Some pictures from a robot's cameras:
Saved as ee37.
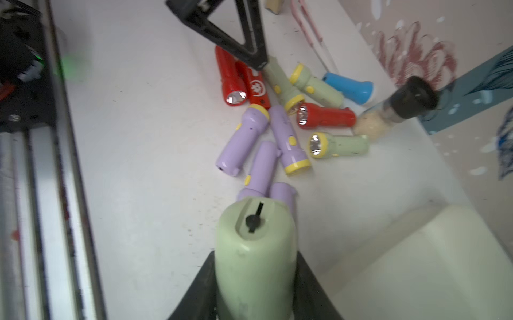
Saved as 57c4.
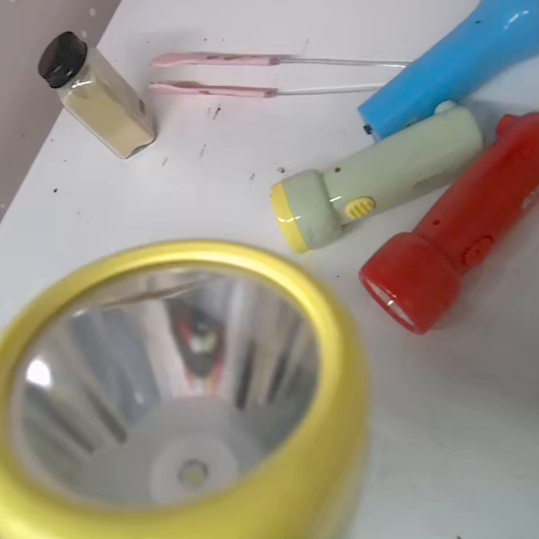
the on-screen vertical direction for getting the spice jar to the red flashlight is down
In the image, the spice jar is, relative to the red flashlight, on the left.
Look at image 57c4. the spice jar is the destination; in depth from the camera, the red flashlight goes farther
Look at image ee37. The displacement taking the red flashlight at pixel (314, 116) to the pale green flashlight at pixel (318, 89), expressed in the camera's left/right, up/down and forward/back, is 0.019m right, 0.059m up and 0.035m forward.
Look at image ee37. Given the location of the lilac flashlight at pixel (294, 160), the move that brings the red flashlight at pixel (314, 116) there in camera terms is 0.046m left, 0.078m down and 0.042m back.
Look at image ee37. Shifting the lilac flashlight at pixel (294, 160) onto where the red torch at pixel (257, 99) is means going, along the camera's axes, 0.061m left, 0.105m up and 0.035m forward.
